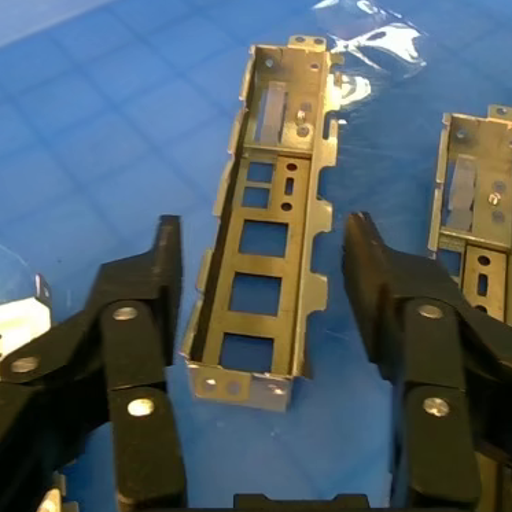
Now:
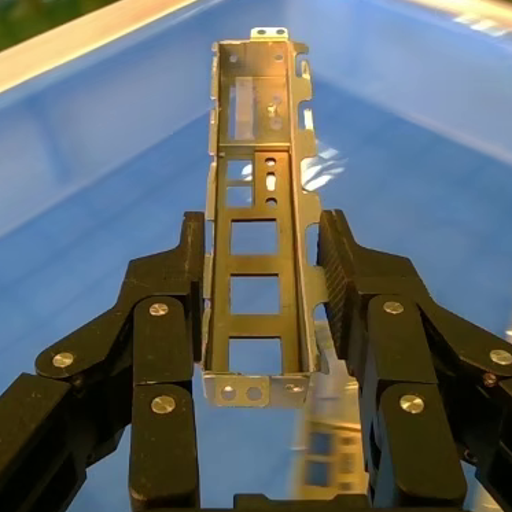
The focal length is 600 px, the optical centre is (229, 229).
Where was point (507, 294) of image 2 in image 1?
out of view
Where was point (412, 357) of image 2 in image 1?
on the gripper
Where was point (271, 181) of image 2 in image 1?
moved
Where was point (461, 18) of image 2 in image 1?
out of view
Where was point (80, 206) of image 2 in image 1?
out of view
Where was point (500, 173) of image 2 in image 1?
out of view
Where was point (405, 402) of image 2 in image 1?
on the gripper
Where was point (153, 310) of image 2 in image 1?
on the gripper
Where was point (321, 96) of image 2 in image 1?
out of view
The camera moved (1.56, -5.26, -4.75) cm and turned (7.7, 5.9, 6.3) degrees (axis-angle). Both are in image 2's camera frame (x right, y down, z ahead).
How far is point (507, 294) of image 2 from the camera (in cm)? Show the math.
In image 1: out of view, so can't triangulate
Depth by eye ≈ 28.3 cm
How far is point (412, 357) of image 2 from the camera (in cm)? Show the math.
In image 1: it moves with the camera, so can't triangulate
Depth by eye ≈ 10.3 cm
